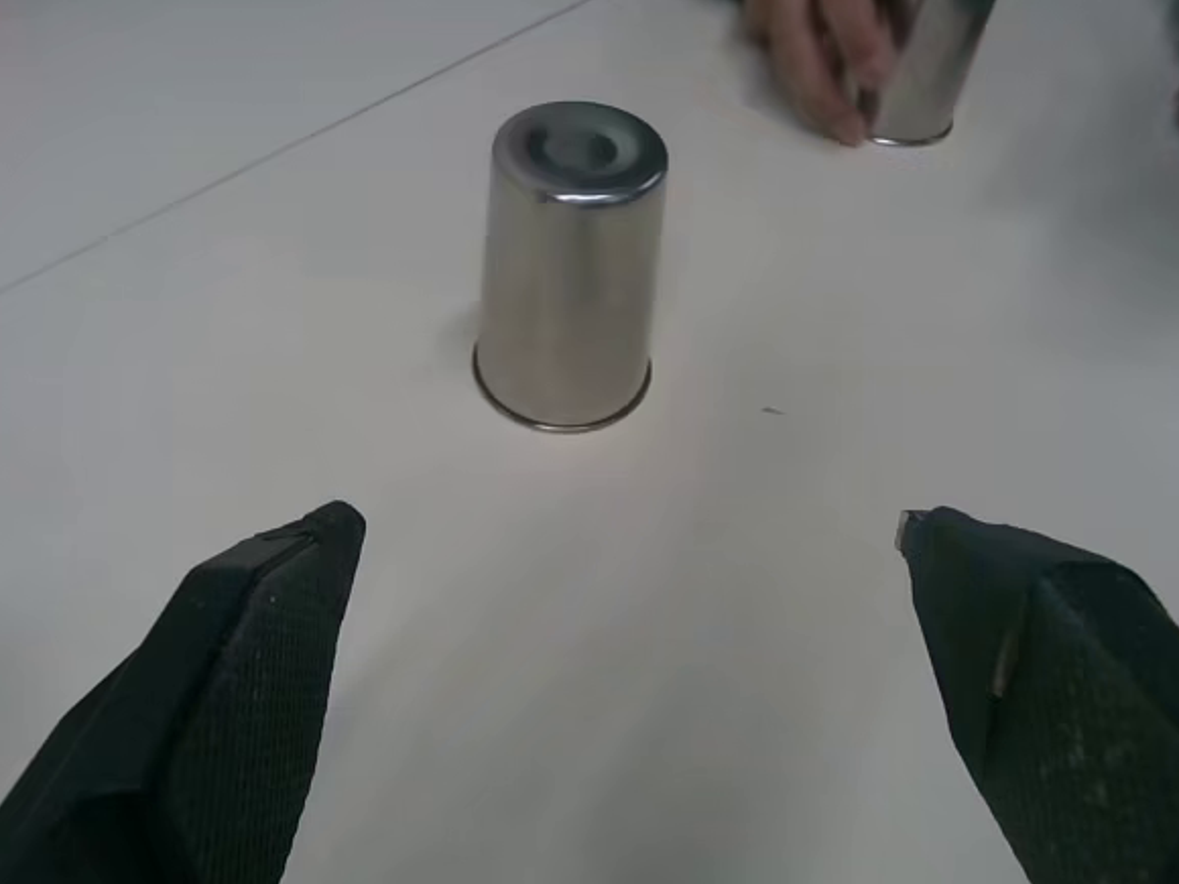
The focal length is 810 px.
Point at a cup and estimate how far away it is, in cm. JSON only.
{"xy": [572, 267], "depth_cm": 21.9}
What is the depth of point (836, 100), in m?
0.347
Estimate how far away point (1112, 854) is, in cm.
6.3
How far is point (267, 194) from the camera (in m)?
0.319
